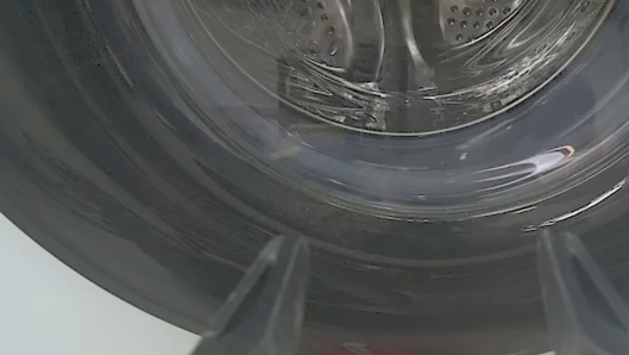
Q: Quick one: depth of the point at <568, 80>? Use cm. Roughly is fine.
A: 35 centimetres
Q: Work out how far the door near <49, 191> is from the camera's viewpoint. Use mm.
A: 305 millimetres
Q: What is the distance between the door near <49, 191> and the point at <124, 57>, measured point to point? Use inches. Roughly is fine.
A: 3 inches
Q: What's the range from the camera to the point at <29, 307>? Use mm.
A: 388 millimetres
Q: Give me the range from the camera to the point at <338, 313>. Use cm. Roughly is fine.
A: 34 centimetres
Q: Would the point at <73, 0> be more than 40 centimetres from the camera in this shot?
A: No
